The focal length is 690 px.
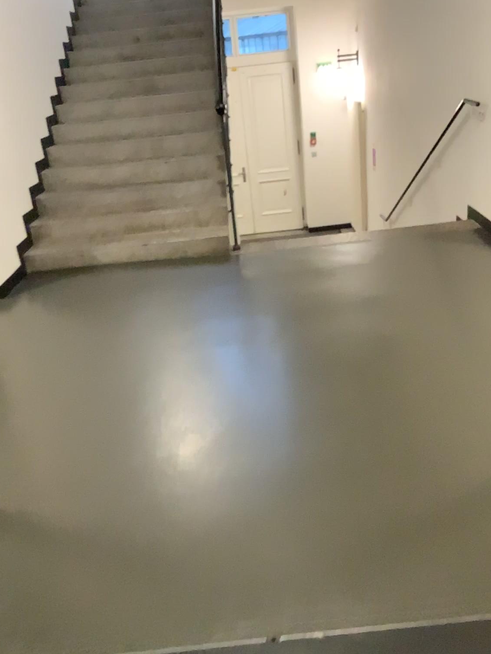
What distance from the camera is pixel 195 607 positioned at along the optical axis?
1.96 metres

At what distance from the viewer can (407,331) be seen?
11.8 feet

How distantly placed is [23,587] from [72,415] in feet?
3.55

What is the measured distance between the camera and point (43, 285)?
16.3 feet

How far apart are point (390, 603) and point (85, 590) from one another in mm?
901

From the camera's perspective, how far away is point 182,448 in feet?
9.12

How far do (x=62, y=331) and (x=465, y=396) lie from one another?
233cm

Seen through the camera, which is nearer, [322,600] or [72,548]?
[322,600]

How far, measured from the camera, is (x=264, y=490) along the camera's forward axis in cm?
245

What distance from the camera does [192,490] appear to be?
250 centimetres

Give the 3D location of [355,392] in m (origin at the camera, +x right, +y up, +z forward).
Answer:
(0.48, -0.29, 3.05)

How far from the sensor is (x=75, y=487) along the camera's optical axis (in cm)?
259

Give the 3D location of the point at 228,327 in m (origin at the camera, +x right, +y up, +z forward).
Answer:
(-0.10, -0.01, 3.90)

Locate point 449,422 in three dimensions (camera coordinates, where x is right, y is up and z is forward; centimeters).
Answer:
(81, -38, 273)

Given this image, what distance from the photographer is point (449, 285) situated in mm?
4144

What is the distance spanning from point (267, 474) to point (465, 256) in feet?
8.97

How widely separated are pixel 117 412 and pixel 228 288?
1638 millimetres

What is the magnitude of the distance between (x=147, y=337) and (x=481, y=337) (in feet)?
5.84

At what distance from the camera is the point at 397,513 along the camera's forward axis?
2239 millimetres
